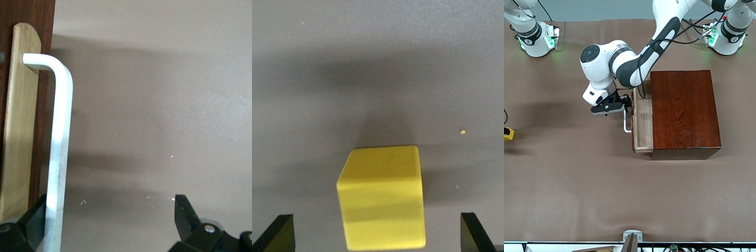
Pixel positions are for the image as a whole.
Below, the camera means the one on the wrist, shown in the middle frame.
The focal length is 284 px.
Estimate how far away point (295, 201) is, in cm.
22.4
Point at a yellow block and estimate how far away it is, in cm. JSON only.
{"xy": [381, 198], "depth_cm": 16.7}
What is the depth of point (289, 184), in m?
0.220
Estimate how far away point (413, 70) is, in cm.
19.2
